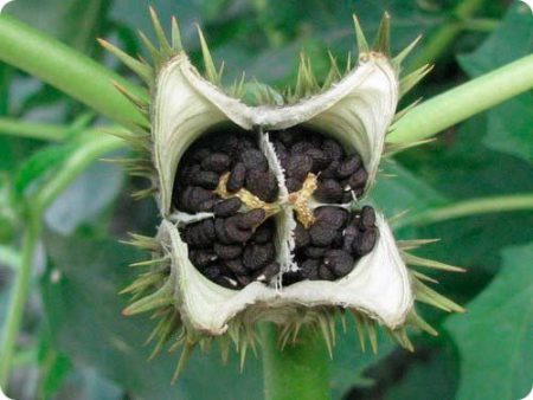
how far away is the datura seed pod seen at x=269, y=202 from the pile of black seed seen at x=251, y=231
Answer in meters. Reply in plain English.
approx 0.004 m
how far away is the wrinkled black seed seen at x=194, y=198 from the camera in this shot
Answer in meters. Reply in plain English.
Somewhere near 0.199 m.
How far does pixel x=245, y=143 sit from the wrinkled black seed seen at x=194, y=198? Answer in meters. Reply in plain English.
Close to 0.011 m.
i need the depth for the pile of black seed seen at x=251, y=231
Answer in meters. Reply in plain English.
It's roughly 0.199 m from the lens.
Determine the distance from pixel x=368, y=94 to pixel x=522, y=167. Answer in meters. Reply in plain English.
Roughly 0.070 m.
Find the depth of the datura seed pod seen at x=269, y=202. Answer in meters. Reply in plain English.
Somewhere near 0.199 m.
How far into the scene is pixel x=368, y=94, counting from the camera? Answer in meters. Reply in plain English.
0.197 m from the camera.
